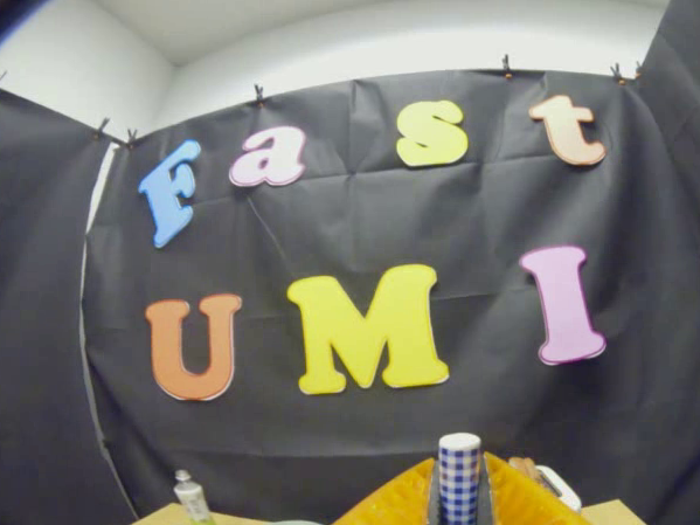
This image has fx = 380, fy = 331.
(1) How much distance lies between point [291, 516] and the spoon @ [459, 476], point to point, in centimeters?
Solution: approx. 91.6 centimetres
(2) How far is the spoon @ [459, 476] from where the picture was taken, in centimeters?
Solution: approx. 9.8 centimetres
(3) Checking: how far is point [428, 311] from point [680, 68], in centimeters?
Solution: approx. 103.1 centimetres
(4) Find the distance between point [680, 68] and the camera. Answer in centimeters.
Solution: approx. 57.0 centimetres
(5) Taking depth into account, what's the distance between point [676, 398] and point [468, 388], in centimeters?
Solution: approx. 52.3 centimetres
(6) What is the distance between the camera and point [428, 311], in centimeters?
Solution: approx. 81.5 centimetres
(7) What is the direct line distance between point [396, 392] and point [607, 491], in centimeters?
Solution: approx. 59.3 centimetres
